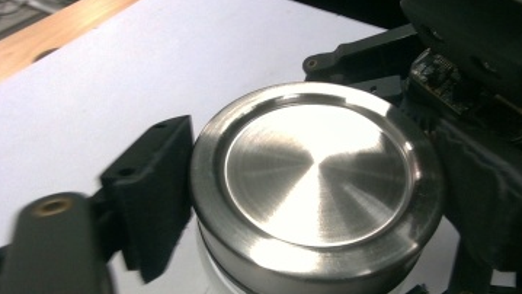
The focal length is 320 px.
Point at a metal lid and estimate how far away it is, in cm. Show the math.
Position in the image: (317, 184)
Edge pixels: (194, 195), (442, 195)
Size in pixels = 442 - 194 = 248 px
True size: about 6.6 cm
Depth = focal length * true size / size in pixels = 320 * 6.6 / 248 = 8.5 cm
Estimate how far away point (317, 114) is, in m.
0.10
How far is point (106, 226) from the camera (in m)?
0.07
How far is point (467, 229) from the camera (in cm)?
8.5
